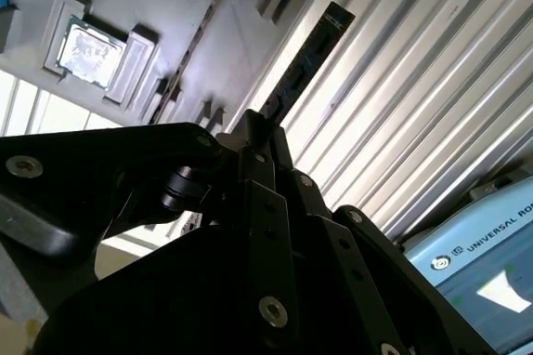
What is the maximum extent of the ram? Answer in cm. Leave out the unit.

5.0

